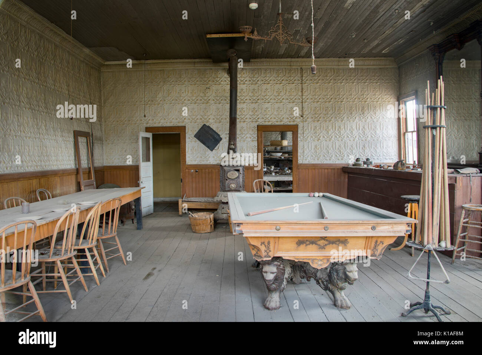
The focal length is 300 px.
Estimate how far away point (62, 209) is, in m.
3.44
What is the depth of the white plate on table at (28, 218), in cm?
290.0
